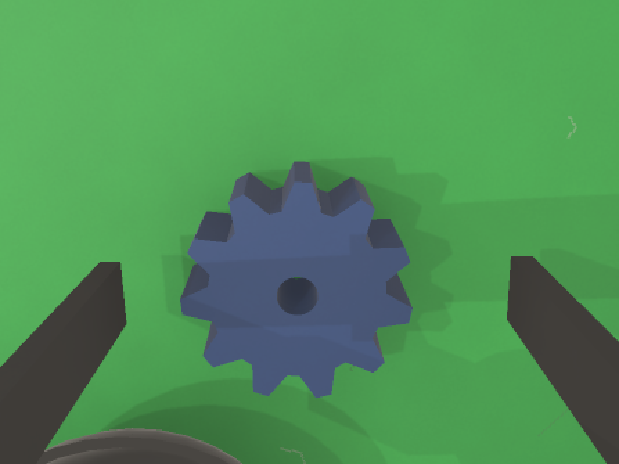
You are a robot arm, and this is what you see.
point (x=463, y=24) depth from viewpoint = 15.7 cm.
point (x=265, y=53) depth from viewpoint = 15.8 cm.
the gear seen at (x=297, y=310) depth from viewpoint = 15.7 cm.
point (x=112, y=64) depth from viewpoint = 15.8 cm.
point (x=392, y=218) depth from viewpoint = 17.2 cm.
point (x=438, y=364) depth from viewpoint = 18.5 cm.
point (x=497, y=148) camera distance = 16.7 cm.
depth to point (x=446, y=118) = 16.4 cm.
